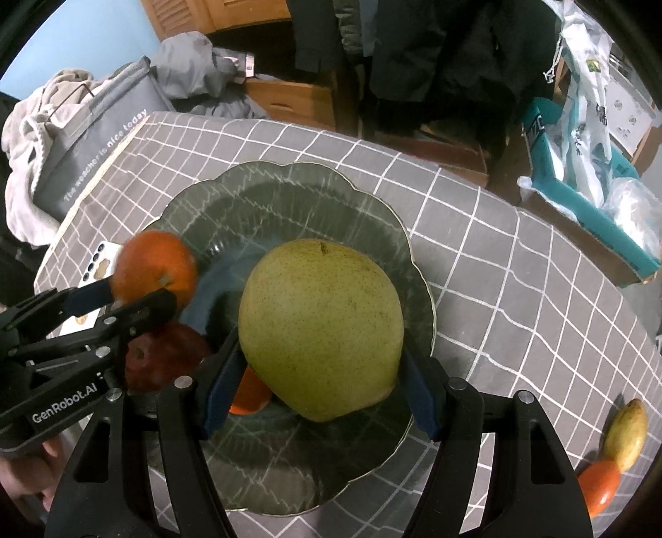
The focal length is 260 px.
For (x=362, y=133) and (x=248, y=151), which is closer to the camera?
(x=248, y=151)

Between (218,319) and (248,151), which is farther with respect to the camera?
(248,151)

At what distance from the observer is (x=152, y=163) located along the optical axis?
28.8cm

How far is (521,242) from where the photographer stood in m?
0.154

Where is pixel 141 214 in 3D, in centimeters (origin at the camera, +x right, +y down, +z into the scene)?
(-22.7, -6.7, 26.1)

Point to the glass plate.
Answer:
(372, 227)

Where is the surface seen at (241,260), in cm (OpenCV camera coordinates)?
(-6.5, -0.6, 20.5)

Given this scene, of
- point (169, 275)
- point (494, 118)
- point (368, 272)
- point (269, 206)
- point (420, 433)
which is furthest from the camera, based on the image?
point (494, 118)

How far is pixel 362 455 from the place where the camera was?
0.404ft

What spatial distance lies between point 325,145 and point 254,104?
65.0 cm

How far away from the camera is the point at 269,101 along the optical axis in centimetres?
66.6

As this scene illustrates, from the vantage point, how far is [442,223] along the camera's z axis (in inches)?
7.03

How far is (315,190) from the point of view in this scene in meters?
0.199

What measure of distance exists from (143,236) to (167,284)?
38 millimetres

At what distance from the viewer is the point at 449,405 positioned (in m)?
0.065

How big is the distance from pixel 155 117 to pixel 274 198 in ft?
1.090

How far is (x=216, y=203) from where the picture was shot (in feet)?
0.692

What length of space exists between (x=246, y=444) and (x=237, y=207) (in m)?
0.194
